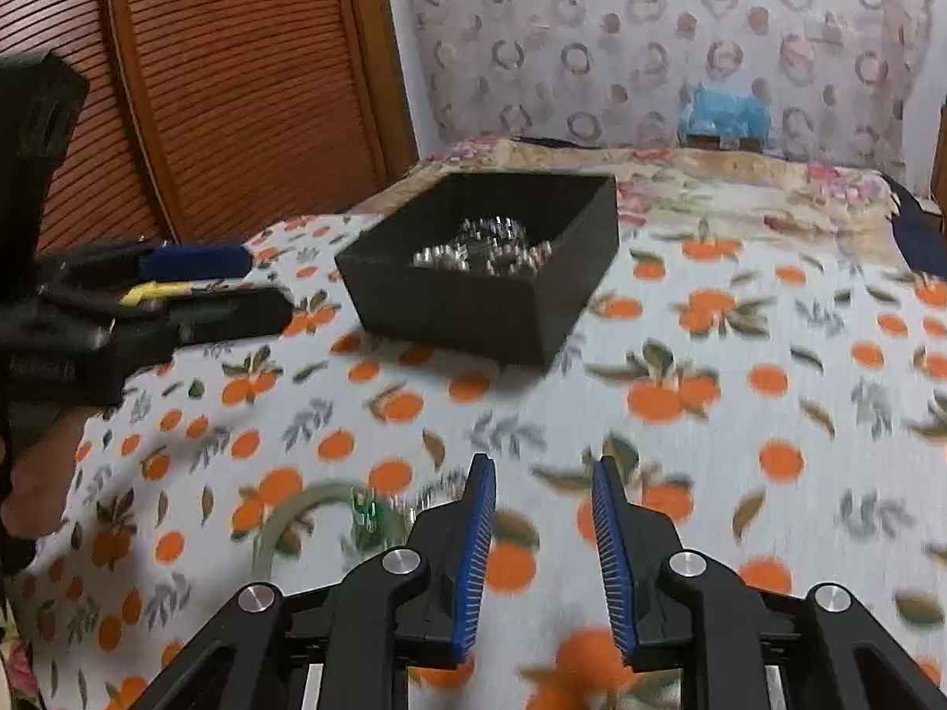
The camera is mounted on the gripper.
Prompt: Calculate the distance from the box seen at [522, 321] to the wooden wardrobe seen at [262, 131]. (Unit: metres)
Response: 1.085 m

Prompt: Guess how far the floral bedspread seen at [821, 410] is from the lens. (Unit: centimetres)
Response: 20.0 cm

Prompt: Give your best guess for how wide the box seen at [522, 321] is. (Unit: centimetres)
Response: 15.9 cm

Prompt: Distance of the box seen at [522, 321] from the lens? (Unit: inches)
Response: 8.9 in

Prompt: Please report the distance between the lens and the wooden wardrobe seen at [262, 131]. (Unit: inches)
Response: 36.1 in

